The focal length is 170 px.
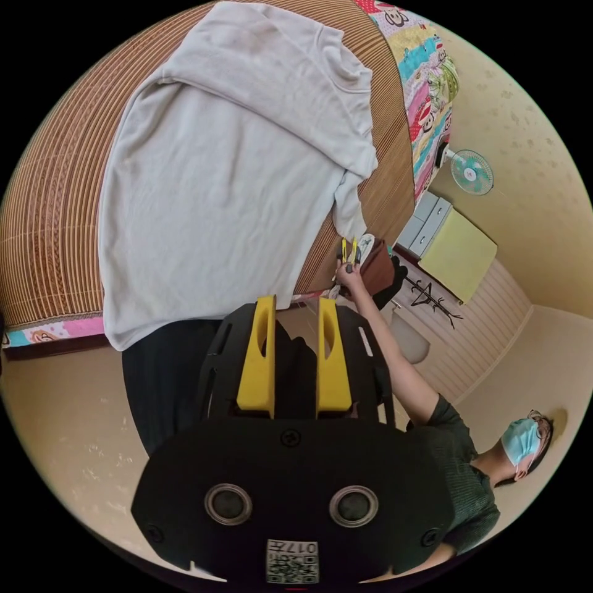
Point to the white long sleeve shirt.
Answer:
[228,167]

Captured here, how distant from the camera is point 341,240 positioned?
0.822 m

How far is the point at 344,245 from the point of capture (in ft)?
2.703

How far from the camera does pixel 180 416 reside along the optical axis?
28.3cm

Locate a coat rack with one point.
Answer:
(428, 299)

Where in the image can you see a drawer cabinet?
(454, 250)

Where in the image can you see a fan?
[471,172]

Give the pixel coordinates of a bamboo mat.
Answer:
(55, 204)

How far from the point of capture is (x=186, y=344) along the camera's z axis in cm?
38.0

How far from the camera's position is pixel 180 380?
1.065 ft

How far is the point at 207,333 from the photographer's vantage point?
0.443 metres

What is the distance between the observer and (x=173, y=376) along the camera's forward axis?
32.3 centimetres

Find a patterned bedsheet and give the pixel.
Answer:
[426,92]

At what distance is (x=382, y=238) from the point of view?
3.830ft
